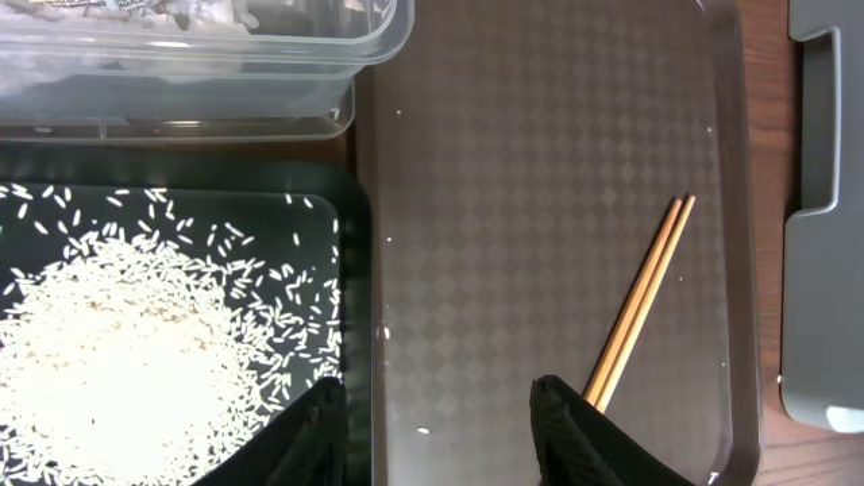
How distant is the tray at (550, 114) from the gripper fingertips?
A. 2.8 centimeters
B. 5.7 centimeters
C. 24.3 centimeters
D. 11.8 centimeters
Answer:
C
